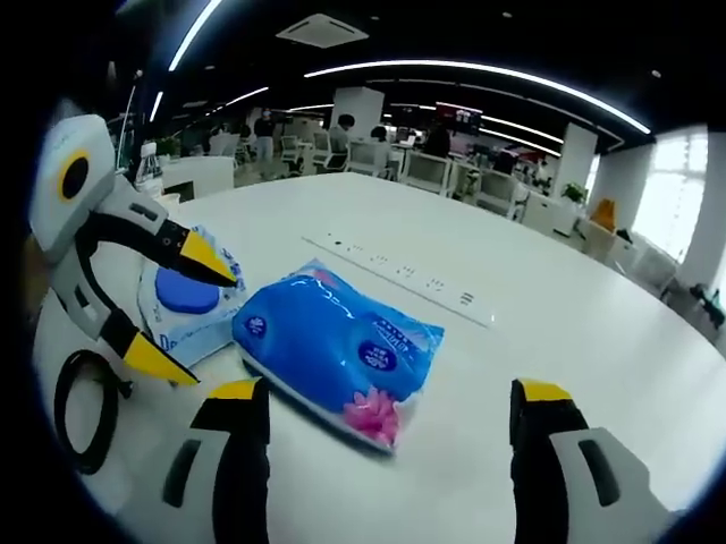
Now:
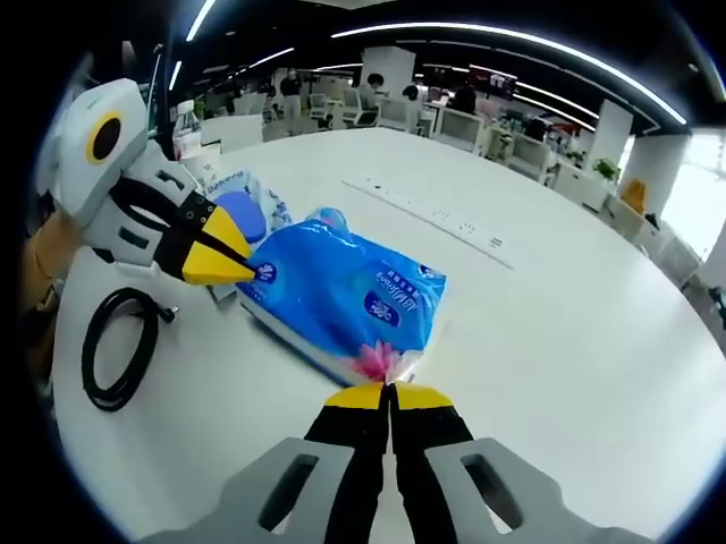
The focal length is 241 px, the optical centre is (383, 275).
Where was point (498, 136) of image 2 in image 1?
[465, 172]
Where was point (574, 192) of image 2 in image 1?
[544, 221]
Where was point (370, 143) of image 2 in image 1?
[335, 190]
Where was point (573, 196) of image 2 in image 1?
[544, 227]
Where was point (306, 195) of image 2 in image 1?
[264, 254]
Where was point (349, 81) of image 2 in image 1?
[320, 122]
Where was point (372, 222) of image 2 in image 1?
hidden
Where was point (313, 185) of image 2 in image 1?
[272, 241]
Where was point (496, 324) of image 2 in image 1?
[470, 397]
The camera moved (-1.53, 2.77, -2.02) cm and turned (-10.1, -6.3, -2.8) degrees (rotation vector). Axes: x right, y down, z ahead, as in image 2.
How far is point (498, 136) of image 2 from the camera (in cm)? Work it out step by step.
In image 1: (465, 172)
Lens distortion: too large to triangulate
Depth ≈ 205.9 cm
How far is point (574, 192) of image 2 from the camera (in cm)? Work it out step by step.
In image 1: (544, 221)
Lens distortion: too large to triangulate
Depth ≈ 198.7 cm
